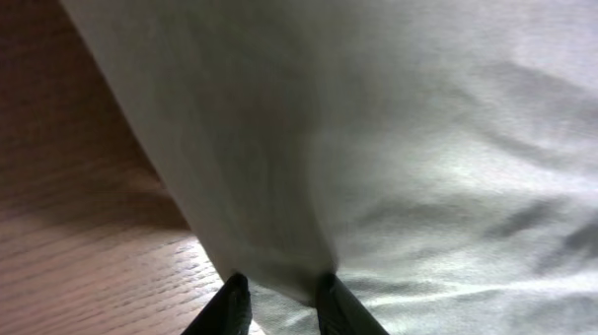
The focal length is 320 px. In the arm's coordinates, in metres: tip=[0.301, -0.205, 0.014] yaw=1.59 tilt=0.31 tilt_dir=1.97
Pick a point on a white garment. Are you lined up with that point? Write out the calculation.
White garment: at (366, 131)
Going straight down, the gripper lands at: (264, 253)
Error right in the image ≈ 0.033 m
Error up in the image ≈ 0.043 m
Image right, in the arm's axes = (cos(yaw), sin(yaw)) = (cos(1.59), sin(1.59)) = (-0.019, 1.000)
Image up, in the arm's axes = (-sin(yaw), cos(yaw)) = (-1.000, -0.019)
Move = error right × image right + error up × image up = 0.033 × (-0.019, 1.000) + 0.043 × (-1.000, -0.019) = (-0.044, 0.032) m
Target = tip + move = (0.301, -0.205) + (-0.044, 0.032) = (0.257, -0.173) m
Length of the move = √((-0.044)² + 0.032²) = 0.054 m
Lined up (within 0.02 m)? 0.054 ≥ 0.02, so no
